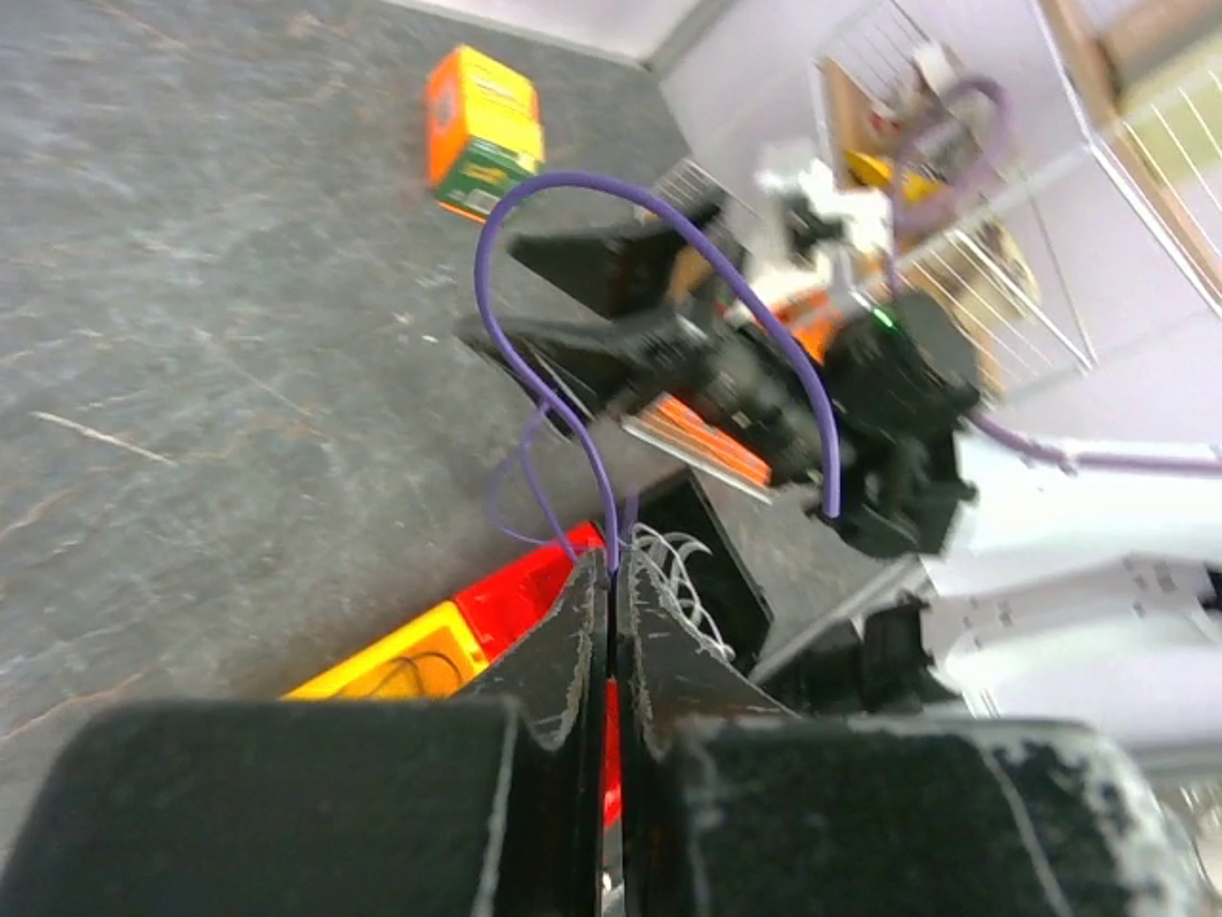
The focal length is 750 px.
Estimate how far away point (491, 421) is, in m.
0.586
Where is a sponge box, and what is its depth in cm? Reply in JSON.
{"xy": [482, 106], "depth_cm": 61.5}
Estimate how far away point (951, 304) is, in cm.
66.8
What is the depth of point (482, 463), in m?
0.565
